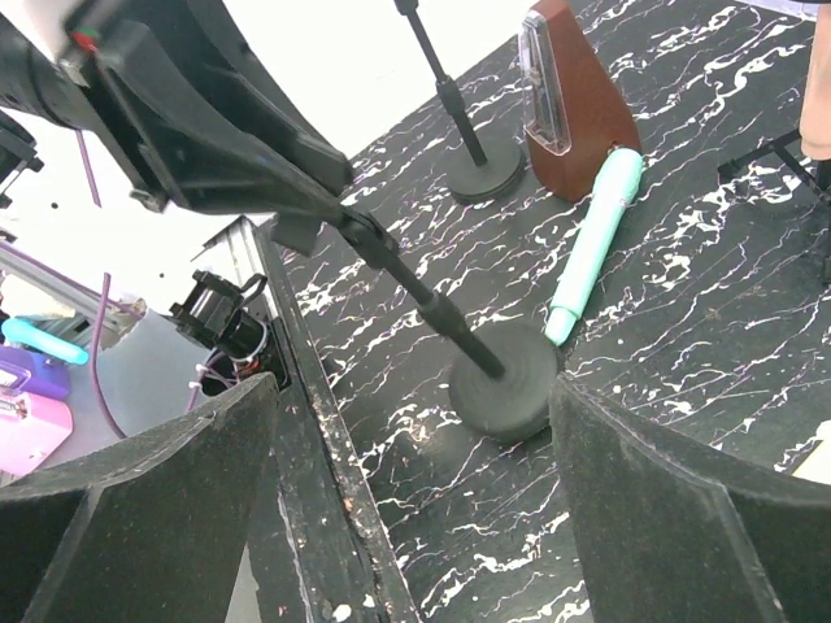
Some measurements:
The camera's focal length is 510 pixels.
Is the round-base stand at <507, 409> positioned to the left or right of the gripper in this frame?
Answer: right
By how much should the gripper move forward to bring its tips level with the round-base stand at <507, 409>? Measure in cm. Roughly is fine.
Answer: 15
